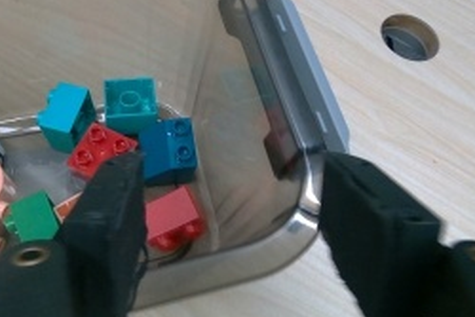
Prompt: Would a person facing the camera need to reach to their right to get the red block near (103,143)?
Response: yes

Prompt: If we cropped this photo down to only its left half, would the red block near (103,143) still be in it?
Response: yes

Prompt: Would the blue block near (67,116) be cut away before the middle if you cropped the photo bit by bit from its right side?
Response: no

